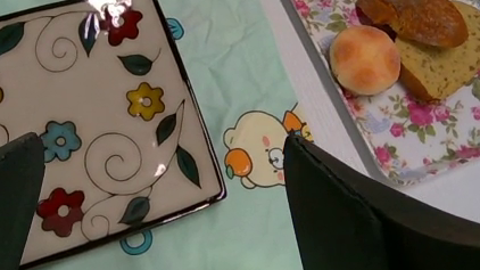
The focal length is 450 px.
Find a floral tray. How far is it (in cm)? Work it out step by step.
Pixel: (84, 72)
Endpoints: (28, 10), (101, 243)
Apparent size = √((101 − 28)² + (243 − 10)²) = 244 px
True size ≈ 21.3 cm
Distance from the camera = focal length × true size / apparent size = 450 × 21.3 / 244 = 39.3 cm
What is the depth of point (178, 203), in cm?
35.7
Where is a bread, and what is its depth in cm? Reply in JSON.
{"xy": [395, 0], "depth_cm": 41.8}
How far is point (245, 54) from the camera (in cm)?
42.7
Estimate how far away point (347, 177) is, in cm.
10.6
